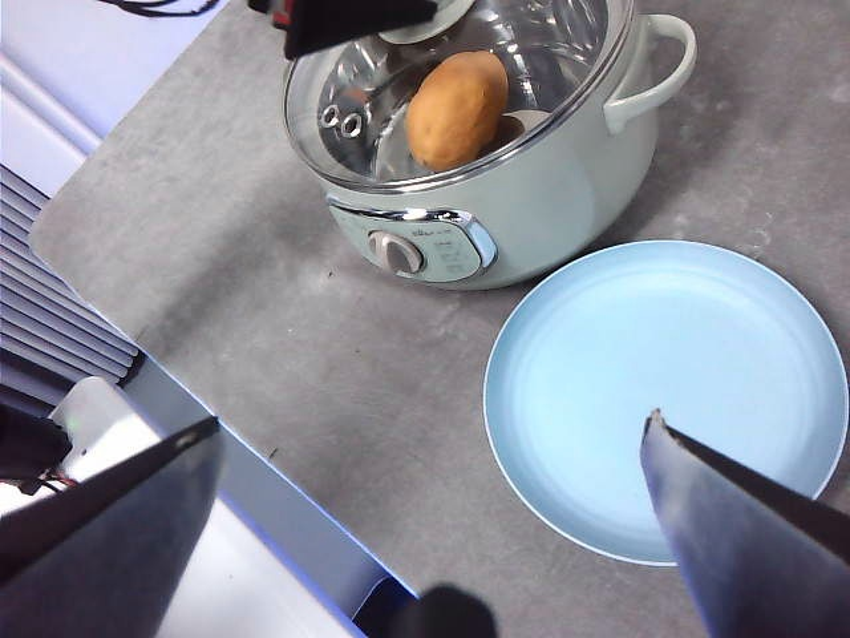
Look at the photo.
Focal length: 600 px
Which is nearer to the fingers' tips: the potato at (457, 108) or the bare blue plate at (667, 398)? I'd say the bare blue plate.
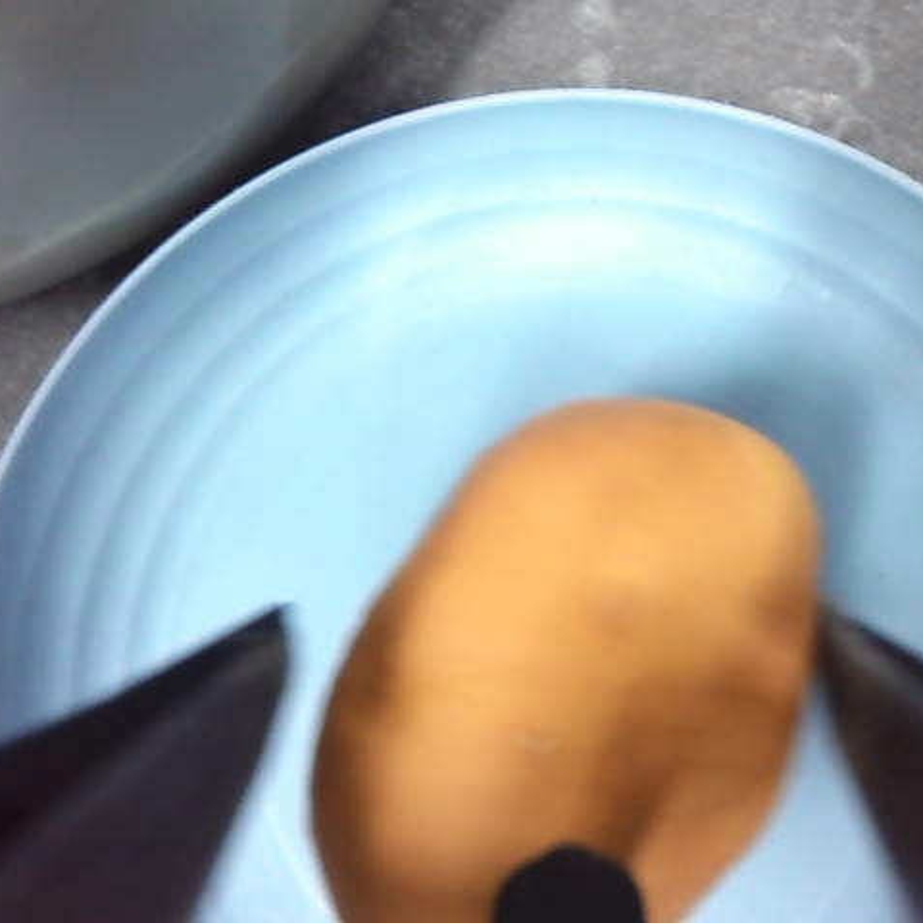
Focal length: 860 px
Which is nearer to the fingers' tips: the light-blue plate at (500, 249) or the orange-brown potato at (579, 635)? I'd say the orange-brown potato.
